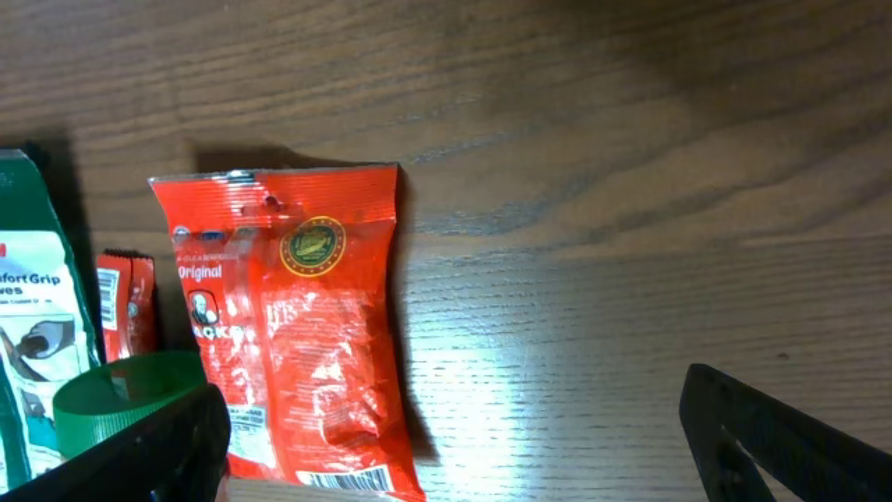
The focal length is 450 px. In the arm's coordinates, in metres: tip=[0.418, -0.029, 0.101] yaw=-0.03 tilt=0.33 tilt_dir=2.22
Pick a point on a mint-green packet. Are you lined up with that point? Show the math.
Mint-green packet: at (48, 332)
Going straight down, the gripper lands at: (496, 286)
Error right in the picture ≈ -0.246 m
Error up in the picture ≈ -0.039 m
Picture right, in the arm's axes = (cos(yaw), sin(yaw)) = (cos(-0.03), sin(-0.03)) = (1.000, -0.030)
Picture up, in the arm's axes = (-sin(yaw), cos(yaw)) = (0.030, 1.000)
Move = error right × picture right + error up × picture up = -0.246 × (1.000, -0.030) + (-0.039) × (0.030, 1.000) = (-0.247, -0.032) m
Goal = tip + move = (0.418, -0.029) + (-0.247, -0.032) = (0.171, -0.061) m
Length of the move = √((-0.247)² + (-0.032)²) = 0.249 m
Lined up (within 0.02 m)? 0.249 ≥ 0.02, so no
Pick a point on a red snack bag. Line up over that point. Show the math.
Red snack bag: at (126, 269)
Going straight down, the gripper lands at: (496, 286)
Error right in the picture ≈ -0.198 m
Error up in the picture ≈ -0.003 m
Picture right, in the arm's axes = (cos(yaw), sin(yaw)) = (cos(-0.03), sin(-0.03)) = (1.000, -0.030)
Picture up, in the arm's axes = (-sin(yaw), cos(yaw)) = (0.030, 1.000)
Move = error right × picture right + error up × picture up = -0.198 × (1.000, -0.030) + (-0.003) × (0.030, 1.000) = (-0.198, 0.003) m
Goal = tip + move = (0.418, -0.029) + (-0.198, 0.003) = (0.220, -0.026) m
Length of the move = √((-0.198)² + 0.003²) = 0.198 m
Lined up before the move (within 0.02 m)? 0.198 ≥ 0.02, so no
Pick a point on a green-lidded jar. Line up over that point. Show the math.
Green-lidded jar: at (126, 389)
Going straight down, the gripper lands at: (496, 286)
Error right in the picture ≈ -0.167 m
Error up in the picture ≈ -0.051 m
Picture right, in the arm's axes = (cos(yaw), sin(yaw)) = (cos(-0.03), sin(-0.03)) = (1.000, -0.030)
Picture up, in the arm's axes = (-sin(yaw), cos(yaw)) = (0.030, 1.000)
Move = error right × picture right + error up × picture up = -0.167 × (1.000, -0.030) + (-0.051) × (0.030, 1.000) = (-0.169, -0.046) m
Goal = tip + move = (0.418, -0.029) + (-0.169, -0.046) = (0.249, -0.075) m
Length of the move = √((-0.169)² + (-0.046)²) = 0.175 m
Lined up before the move (within 0.02 m)? 0.175 ≥ 0.02, so no
